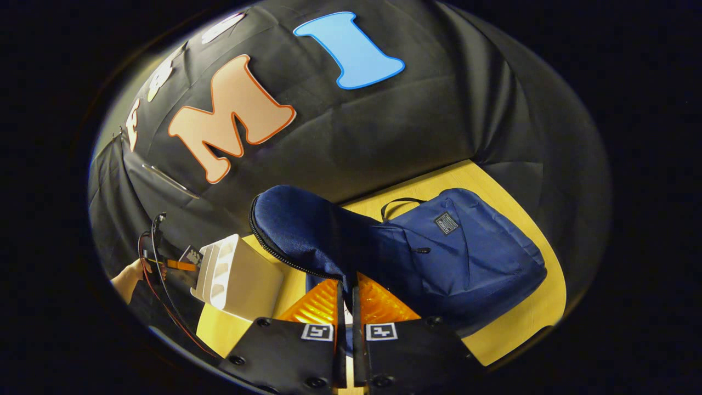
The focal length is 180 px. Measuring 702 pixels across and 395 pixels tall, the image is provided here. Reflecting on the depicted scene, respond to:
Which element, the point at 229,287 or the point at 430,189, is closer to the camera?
the point at 229,287

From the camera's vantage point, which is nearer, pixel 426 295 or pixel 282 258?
pixel 282 258

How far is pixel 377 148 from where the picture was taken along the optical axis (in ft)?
1.380

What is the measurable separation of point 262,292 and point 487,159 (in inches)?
31.68

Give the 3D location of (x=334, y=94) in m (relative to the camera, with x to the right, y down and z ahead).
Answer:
(-0.037, -0.270, 0.322)

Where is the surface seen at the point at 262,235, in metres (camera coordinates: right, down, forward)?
(-0.065, 0.028, 0.116)

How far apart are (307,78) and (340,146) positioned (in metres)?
0.214

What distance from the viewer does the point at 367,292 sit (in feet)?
0.362

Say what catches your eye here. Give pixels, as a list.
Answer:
- blue schoolbag [466,252]

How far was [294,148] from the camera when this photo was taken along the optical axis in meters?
0.412

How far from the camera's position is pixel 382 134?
1.288 feet

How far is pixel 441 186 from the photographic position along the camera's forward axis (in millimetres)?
424

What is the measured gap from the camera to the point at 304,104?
336mm

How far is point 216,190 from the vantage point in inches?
19.52

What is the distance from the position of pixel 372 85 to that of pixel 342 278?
40.3cm

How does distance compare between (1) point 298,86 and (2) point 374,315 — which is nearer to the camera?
(2) point 374,315

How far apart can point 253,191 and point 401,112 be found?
1.656 feet

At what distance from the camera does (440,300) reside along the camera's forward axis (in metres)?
0.191
